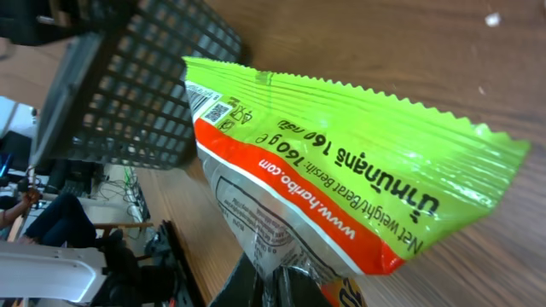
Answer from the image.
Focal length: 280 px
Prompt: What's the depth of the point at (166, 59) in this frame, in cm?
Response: 49.0 centimetres

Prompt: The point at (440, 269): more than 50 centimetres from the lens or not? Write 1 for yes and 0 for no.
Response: 0

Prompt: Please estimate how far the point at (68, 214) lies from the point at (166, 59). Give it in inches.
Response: 70.5 inches

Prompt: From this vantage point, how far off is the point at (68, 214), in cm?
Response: 176.8 centimetres

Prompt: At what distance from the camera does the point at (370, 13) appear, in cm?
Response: 42.6 centimetres

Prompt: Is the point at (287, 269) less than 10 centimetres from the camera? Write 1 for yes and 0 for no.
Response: 1

